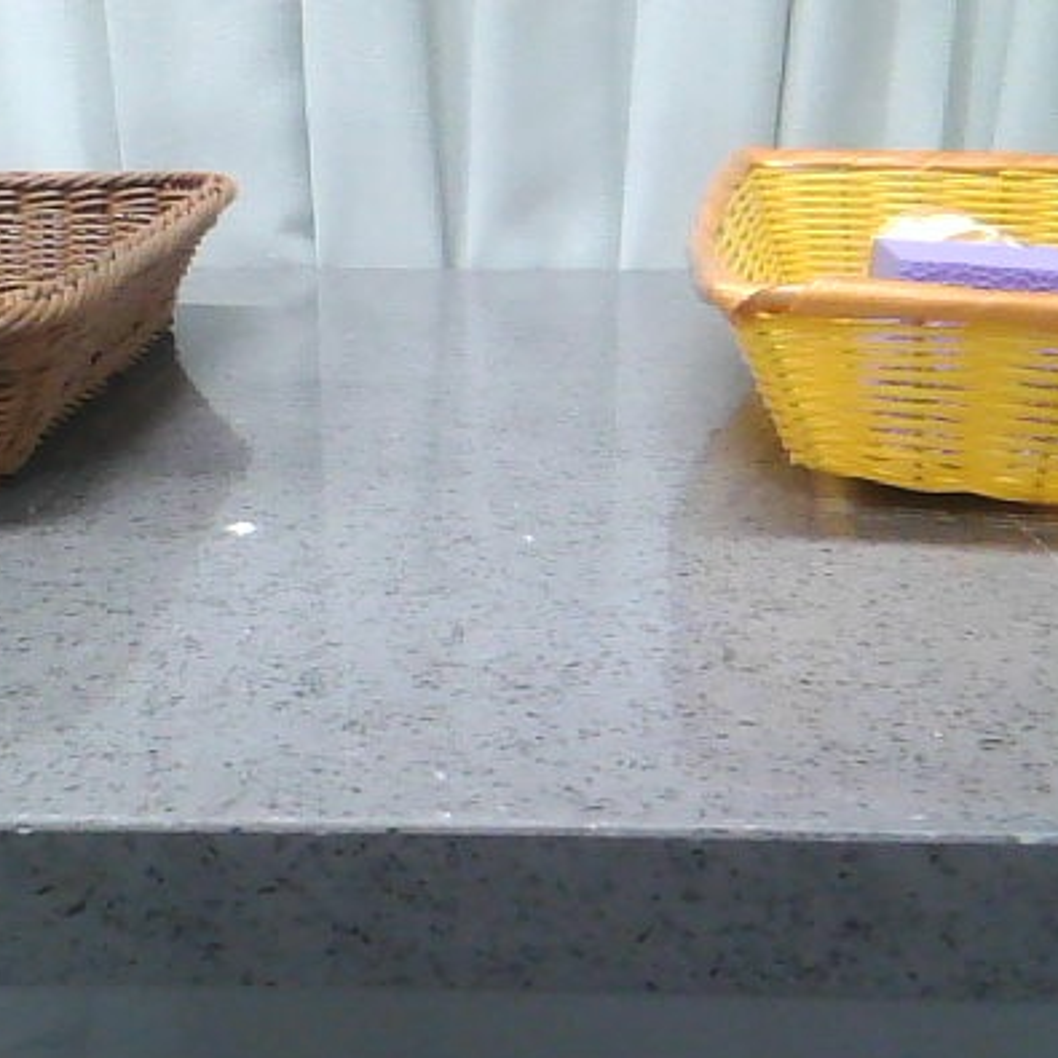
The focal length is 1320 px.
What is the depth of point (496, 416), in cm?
86.7
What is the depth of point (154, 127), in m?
0.801
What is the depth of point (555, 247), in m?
0.840
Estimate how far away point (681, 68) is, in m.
0.783
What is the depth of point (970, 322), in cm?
34.1
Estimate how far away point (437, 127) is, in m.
0.836
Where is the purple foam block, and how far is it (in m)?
(914, 263), 0.387 m
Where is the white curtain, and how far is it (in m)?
(346, 135), 0.798 m
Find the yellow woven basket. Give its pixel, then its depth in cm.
(989, 392), 35.9 cm
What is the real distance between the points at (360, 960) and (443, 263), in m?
0.662
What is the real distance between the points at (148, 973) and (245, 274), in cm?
65.4
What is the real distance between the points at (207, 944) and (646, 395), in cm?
65.7
